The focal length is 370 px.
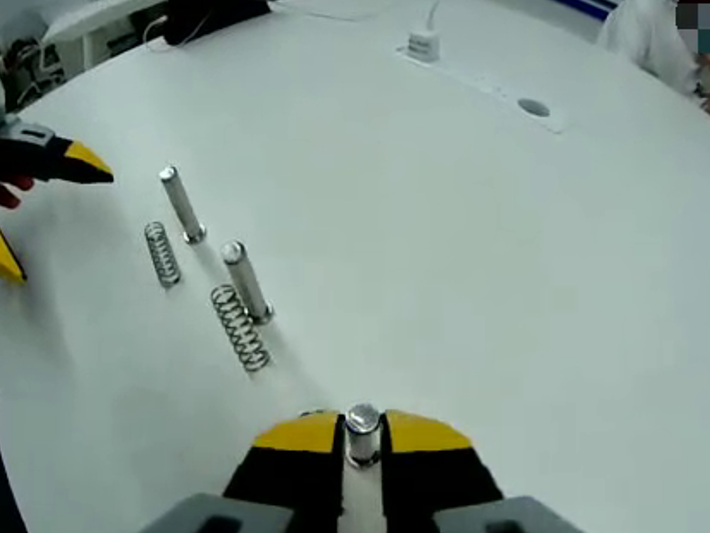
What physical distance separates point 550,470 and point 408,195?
0.205 m

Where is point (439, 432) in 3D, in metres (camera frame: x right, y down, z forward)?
(0.022, 0.045, 0.089)

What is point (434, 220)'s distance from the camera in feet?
0.804

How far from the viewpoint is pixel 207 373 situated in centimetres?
17.9

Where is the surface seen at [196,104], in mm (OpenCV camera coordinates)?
(-182, -182, 356)

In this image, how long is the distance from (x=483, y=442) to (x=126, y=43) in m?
3.945

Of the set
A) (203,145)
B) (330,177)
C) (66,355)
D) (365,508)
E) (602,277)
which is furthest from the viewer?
(203,145)

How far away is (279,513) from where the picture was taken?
54mm

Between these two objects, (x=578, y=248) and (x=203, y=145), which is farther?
(x=203, y=145)

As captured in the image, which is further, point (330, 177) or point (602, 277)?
point (330, 177)

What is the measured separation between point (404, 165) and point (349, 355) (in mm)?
164

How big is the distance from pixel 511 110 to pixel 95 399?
45.0cm

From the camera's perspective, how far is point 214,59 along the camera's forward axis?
44.3 centimetres

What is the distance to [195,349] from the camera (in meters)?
0.187

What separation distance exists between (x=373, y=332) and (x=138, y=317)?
146 mm

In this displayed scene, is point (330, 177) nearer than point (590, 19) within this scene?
Yes

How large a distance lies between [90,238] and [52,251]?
44 millimetres

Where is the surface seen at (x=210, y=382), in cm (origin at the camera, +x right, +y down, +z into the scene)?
(-7.7, 6.3, 17.6)

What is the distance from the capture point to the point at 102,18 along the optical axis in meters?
1.145

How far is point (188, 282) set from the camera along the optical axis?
21.4 cm

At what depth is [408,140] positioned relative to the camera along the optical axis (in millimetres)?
304

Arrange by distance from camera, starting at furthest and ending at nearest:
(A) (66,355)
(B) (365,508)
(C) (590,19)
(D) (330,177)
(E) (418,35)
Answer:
1. (C) (590,19)
2. (E) (418,35)
3. (D) (330,177)
4. (A) (66,355)
5. (B) (365,508)

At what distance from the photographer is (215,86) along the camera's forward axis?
1.248 ft
